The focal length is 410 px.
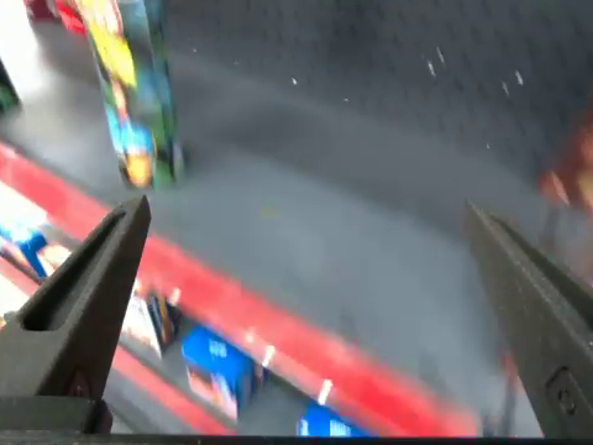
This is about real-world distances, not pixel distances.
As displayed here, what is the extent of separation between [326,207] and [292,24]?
9.71 inches

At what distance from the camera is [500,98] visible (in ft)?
1.32

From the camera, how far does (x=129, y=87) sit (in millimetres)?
298

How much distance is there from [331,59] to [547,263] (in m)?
0.43

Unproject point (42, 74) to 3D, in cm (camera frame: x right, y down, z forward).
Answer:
(-31.0, -18.0, 47.4)

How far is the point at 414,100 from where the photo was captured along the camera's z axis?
453 mm

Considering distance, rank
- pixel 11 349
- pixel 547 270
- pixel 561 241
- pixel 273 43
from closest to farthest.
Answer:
pixel 11 349
pixel 547 270
pixel 561 241
pixel 273 43

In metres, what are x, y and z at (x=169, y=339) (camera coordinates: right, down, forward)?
(-0.194, 0.179, 0.609)

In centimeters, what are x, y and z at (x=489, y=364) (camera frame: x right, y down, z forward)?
(12.8, 9.4, 27.2)

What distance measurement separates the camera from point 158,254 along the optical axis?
0.32m

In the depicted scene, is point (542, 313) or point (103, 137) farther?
point (103, 137)

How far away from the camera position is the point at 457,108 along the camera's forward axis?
43.2 cm

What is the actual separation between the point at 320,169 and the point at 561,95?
0.23 metres

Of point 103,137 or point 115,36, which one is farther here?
point 103,137

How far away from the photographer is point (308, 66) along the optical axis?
1.626ft

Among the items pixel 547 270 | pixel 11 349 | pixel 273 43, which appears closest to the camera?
pixel 11 349

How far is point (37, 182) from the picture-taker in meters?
0.37

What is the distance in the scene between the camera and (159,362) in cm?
59.9

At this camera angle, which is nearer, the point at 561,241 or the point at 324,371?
the point at 324,371

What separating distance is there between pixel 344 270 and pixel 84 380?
0.25 m

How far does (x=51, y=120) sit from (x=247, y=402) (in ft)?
1.46

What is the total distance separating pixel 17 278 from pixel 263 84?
0.55 m

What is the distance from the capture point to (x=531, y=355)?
0.09 meters
